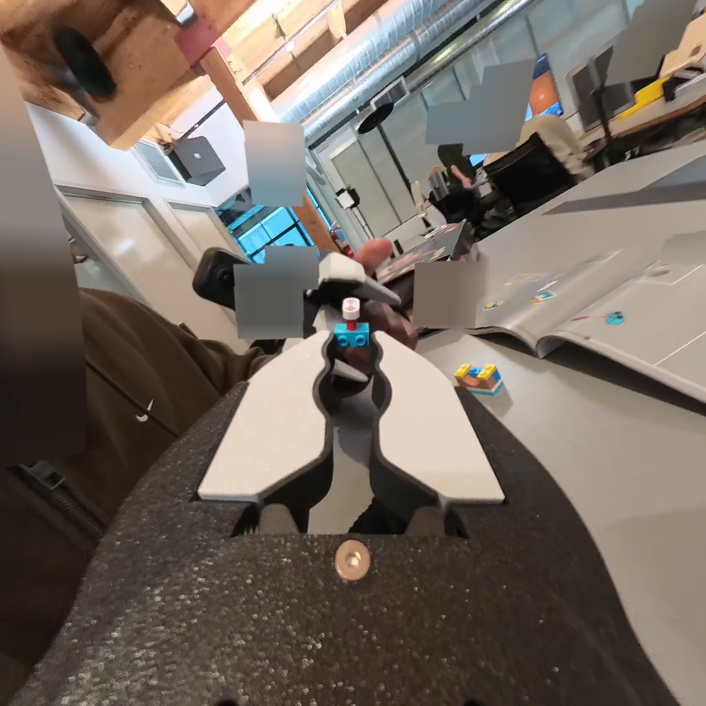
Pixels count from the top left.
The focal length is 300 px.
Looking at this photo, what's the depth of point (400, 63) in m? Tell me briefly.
The depth of point (400, 63) is 4.15 m.
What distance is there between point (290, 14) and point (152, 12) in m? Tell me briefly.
The vector from point (290, 14) to point (152, 12) has a length of 1.61 m.
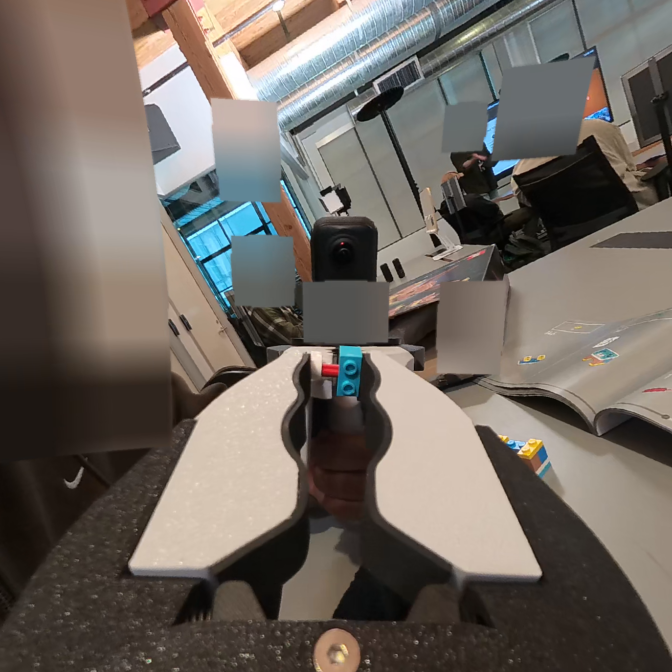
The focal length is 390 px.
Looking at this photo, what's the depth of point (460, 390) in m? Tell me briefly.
The depth of point (460, 390) is 0.40 m.
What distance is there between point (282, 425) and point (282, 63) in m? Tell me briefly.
The vector from point (282, 425) to point (282, 63) has a length of 5.10 m.
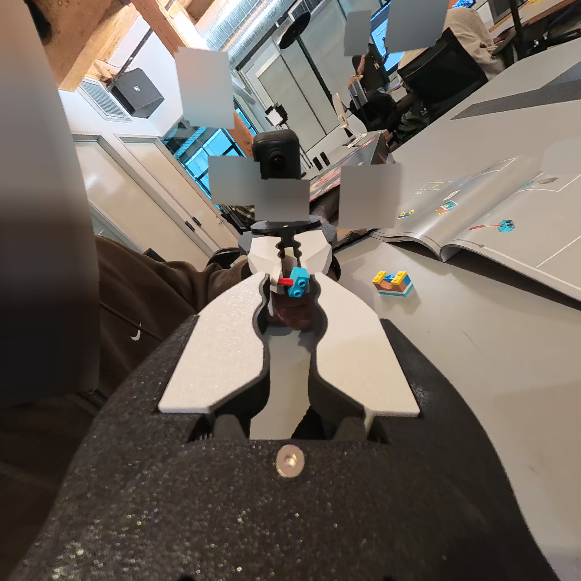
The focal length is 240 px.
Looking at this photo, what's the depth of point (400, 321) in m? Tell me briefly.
The depth of point (400, 321) is 0.23 m.
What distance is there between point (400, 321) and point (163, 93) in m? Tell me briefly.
The vector from point (400, 321) to point (163, 93) has a length of 4.84 m.
